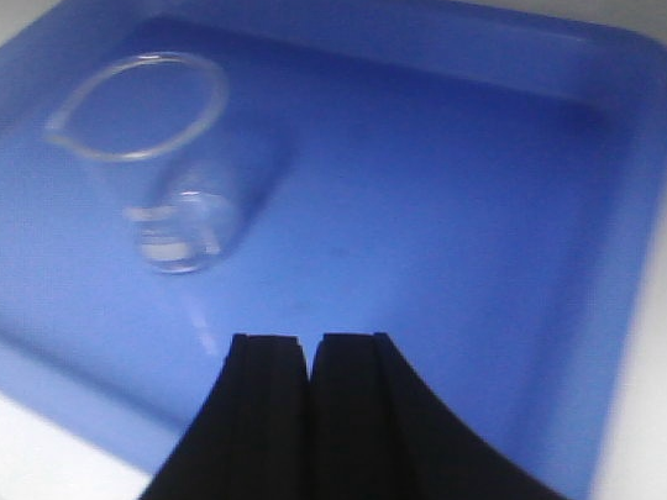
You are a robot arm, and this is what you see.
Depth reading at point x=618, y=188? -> 235 mm
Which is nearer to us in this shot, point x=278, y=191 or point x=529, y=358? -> point x=529, y=358
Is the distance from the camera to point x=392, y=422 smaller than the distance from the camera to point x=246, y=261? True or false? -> true
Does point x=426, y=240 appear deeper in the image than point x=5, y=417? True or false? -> true
